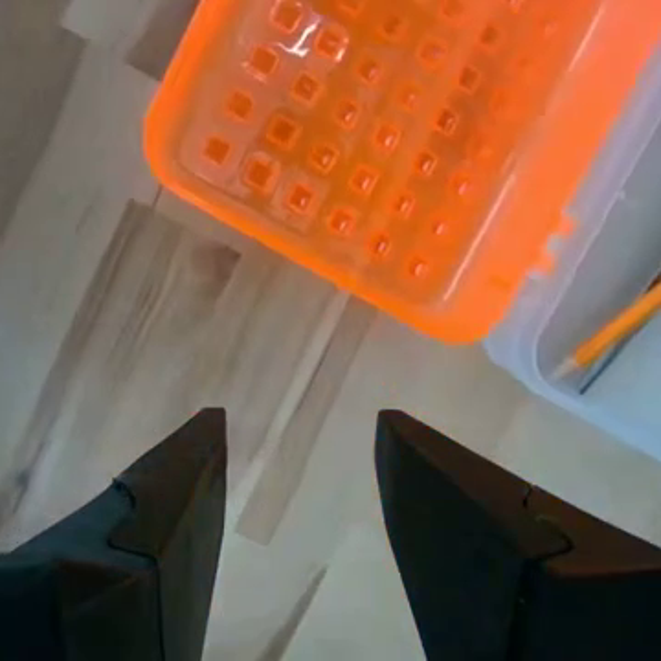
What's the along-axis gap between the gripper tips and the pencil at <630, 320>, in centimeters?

12.9 cm ahead.

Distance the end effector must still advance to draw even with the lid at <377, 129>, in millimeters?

It's 130 mm.

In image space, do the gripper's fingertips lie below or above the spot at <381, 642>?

The gripper's fingertips appear above the spot at <381, 642> in the 2D image.

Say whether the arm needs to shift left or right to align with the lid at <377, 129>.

Easy: right.

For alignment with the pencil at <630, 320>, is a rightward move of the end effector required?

yep

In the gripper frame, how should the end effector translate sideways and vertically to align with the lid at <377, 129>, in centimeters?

Go 3.2 cm right and 5.3 cm up.

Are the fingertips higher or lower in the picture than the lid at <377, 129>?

The fingertips are lower in the picture.

